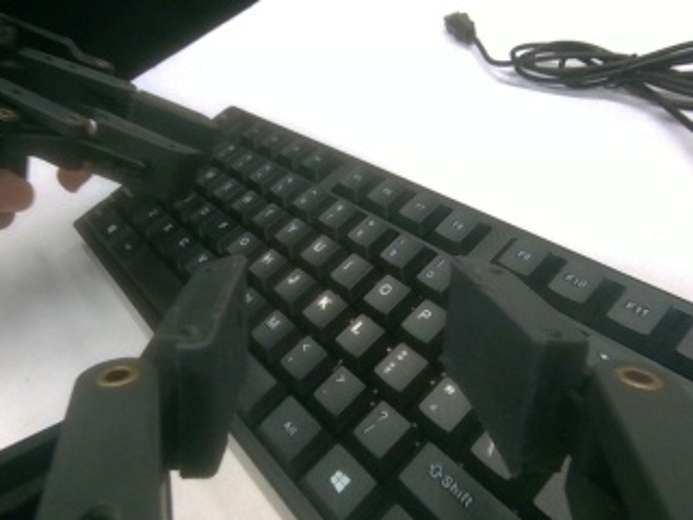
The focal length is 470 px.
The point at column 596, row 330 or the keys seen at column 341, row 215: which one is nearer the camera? point at column 596, row 330
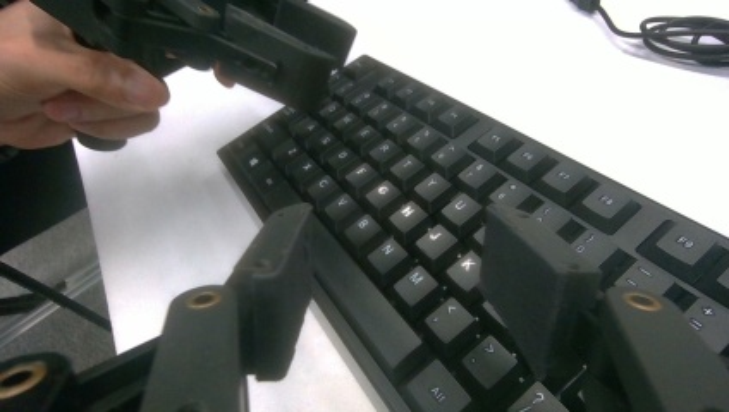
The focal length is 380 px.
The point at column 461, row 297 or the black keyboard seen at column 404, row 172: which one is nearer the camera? point at column 461, row 297
